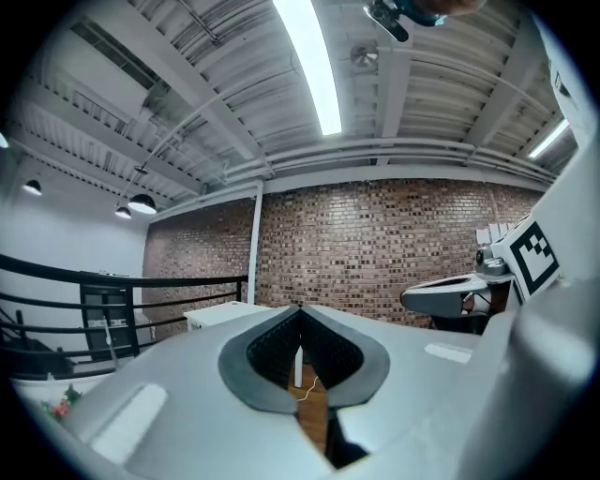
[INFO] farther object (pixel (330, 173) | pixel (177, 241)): Pixel (177, 241)
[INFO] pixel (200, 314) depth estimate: 87 cm
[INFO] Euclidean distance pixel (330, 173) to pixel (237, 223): 179 cm
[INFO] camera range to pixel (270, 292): 198 cm
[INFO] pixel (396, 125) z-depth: 116 cm
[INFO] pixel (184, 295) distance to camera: 255 cm
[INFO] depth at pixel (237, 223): 241 cm
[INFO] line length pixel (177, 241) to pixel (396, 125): 479 cm
